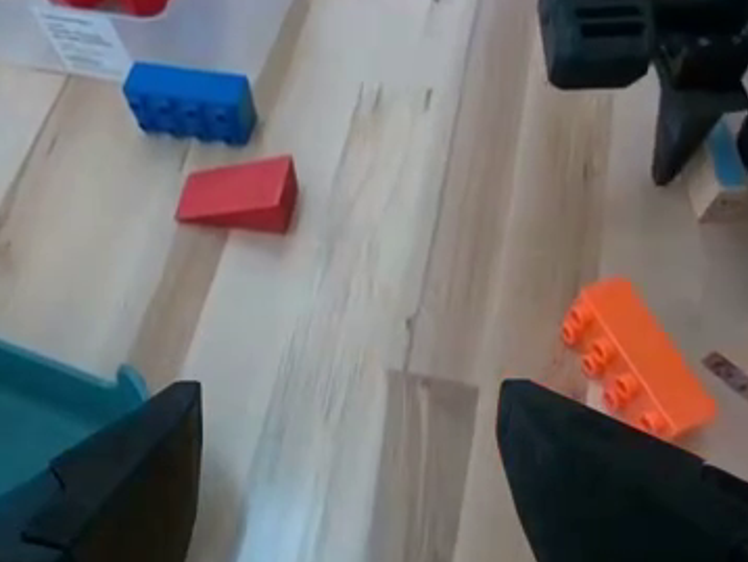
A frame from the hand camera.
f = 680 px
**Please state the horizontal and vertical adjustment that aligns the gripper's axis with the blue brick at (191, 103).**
Left by 60 mm and up by 31 mm.

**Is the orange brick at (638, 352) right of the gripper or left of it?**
Right.

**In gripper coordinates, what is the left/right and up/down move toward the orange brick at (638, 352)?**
Right by 124 mm and down by 53 mm.

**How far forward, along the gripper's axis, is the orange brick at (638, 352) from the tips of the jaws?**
About 140 mm.

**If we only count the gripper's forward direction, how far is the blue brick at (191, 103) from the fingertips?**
About 262 mm.

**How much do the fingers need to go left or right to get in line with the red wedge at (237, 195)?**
Left by 35 mm.

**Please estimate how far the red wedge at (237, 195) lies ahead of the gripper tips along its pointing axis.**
About 232 mm.

